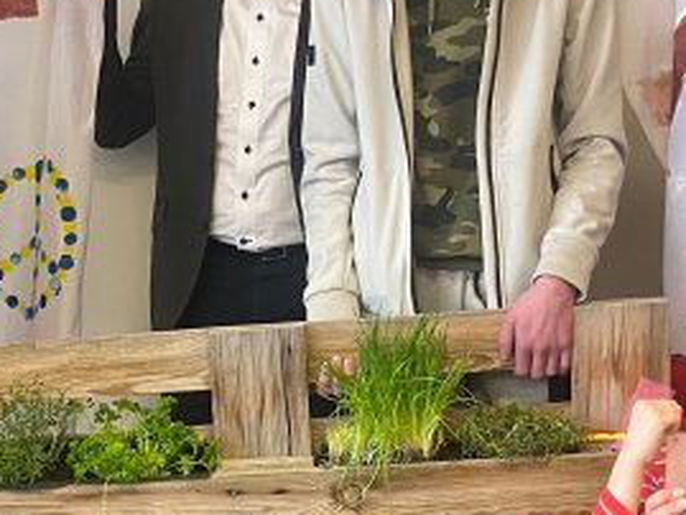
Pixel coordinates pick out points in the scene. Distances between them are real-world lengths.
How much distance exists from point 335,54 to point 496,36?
0.88 ft

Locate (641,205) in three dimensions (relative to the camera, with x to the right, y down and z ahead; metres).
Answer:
(0.61, -0.11, 3.13)

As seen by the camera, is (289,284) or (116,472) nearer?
(116,472)

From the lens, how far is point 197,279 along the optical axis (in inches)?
111

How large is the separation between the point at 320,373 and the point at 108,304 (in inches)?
40.9

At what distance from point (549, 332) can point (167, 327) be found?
0.86 m

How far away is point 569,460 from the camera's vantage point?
2128 mm

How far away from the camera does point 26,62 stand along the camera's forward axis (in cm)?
283

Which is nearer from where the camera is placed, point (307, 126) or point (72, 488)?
point (72, 488)

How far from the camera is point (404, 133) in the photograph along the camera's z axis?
2462 millimetres

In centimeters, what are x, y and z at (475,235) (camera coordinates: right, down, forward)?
(22, -4, 247)

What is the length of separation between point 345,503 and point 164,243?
936mm

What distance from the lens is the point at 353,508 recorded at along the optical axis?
2.10m

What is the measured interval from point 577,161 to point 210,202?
710mm

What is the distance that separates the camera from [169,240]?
9.40 ft

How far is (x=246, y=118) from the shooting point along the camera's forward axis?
9.23ft

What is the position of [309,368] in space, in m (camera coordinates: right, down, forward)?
(-0.05, 0.17, 2.27)

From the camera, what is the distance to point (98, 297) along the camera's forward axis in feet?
10.5

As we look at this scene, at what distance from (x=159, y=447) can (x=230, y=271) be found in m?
0.73

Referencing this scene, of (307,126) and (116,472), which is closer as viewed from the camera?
(116,472)

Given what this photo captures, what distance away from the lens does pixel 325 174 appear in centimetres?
254
